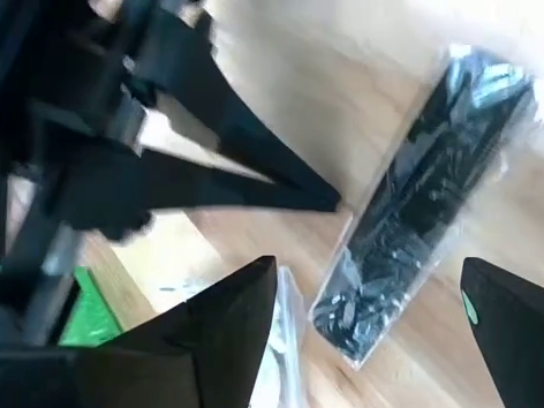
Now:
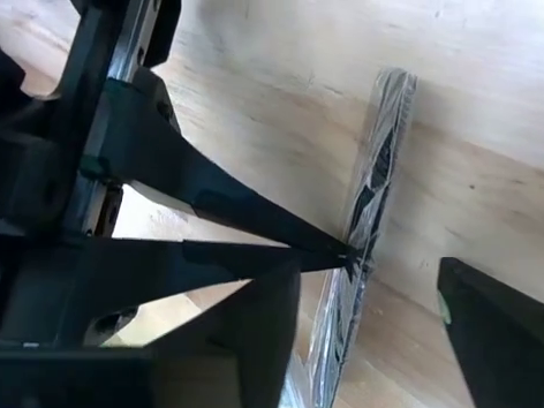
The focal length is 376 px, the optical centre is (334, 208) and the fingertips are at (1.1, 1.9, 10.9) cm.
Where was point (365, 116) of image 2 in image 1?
[414, 91]
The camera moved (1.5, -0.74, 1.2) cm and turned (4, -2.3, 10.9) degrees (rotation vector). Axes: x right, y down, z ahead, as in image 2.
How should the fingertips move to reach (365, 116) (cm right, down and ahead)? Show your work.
In image 1: (414, 91)
Lens distortion: small
Without the rotation = (414, 91) rotated by (-4, 2.3, -10.9) degrees = (407, 104)
Shift in x = 407 − 365 = 42 px
Pixels from centre = 407 − 334 = 73 px
Depth = (focal length × move right − pixels from centre × move ahead) ÷ shift = (376 × 1.5 − 73 × 1.2) ÷ 42 = (564 − 87.6) ÷ 42 = 476.4 ÷ 42 = 11.3 cm
Right of the camera = (x − centre x) × depth ÷ focal length = (365 − 334) × 11.3 ÷ 376 = 0.9 cm
Down from the camera = (y − centre y) × depth ÷ focal length = (116 − 208) × 11.3 ÷ 376 = -2.8 cm
From the fingertips = (right, down, depth) − fingertips = (0.9, -2.8, 11.3) − (1.1, 1.9, 10.9) = (-0.2, -4.7, 0.4) cm
If I closed now, would that point be between the fingertips? no
